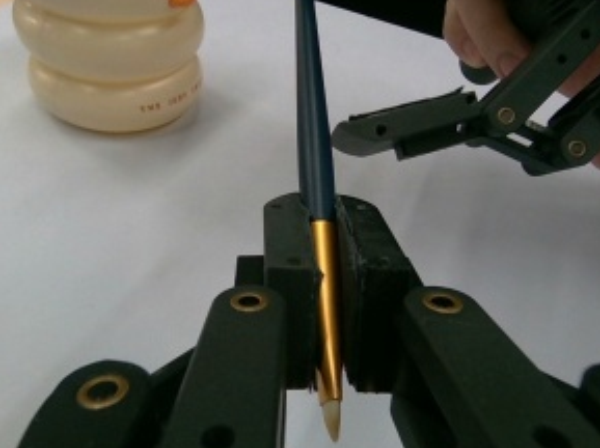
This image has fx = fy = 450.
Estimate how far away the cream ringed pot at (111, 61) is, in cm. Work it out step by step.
True size ≈ 8.9 cm
Edge pixels: (30, 56), (198, 56)
Size in pixels = 198 - 30 = 168 px
Depth = focal length × true size / size in pixels = 450 × 8.9 / 168 = 23.8 cm
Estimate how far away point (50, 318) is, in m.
0.181
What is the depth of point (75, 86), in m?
0.243
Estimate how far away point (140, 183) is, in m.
0.242
